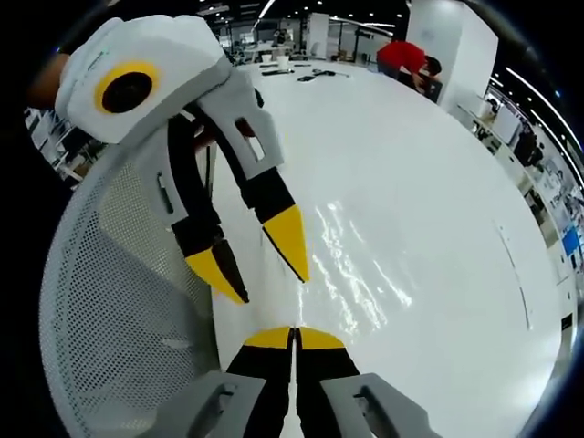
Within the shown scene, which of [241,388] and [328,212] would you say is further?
[328,212]

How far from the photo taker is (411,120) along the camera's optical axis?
465 mm

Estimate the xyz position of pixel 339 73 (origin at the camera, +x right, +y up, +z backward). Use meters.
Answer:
(0.268, 0.919, -0.784)

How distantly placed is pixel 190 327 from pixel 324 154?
0.33 meters

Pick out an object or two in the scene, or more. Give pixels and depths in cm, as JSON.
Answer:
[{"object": "zip bag", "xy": [352, 279], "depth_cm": 20.3}, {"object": "white desk", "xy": [437, 163], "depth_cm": 34.1}]

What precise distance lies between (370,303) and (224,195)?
236 millimetres

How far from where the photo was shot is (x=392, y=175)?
0.30m

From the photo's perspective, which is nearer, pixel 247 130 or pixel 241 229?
pixel 247 130

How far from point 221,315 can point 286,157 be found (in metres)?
0.26

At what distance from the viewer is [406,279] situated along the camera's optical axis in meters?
0.20

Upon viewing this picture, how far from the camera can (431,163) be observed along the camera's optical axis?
336 millimetres

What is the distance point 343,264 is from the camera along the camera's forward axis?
21.2cm

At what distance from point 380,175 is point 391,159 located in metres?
0.07

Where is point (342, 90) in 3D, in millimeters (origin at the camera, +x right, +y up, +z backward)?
(188, 543, -559)

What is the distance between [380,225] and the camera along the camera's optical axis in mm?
241

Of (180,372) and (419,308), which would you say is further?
(419,308)

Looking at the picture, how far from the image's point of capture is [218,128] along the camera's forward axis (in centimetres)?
7.9

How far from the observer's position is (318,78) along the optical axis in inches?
25.62
